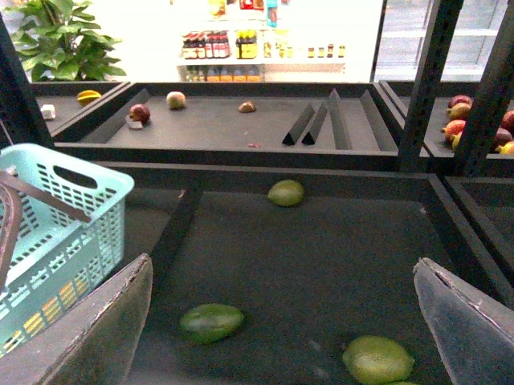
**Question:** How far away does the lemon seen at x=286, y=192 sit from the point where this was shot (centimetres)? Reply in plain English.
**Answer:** The lemon seen at x=286, y=192 appears at a camera distance of 80.6 centimetres.

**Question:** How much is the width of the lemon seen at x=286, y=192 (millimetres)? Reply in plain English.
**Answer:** The lemon seen at x=286, y=192 has a width of 90 millimetres.

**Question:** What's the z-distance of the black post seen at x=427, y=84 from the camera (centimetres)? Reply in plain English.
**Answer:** The black post seen at x=427, y=84 sits 71.2 centimetres from the camera.

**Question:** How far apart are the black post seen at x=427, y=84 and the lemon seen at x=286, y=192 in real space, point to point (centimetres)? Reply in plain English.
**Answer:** As the crow flies, the black post seen at x=427, y=84 to the lemon seen at x=286, y=192 is 40.4 centimetres.

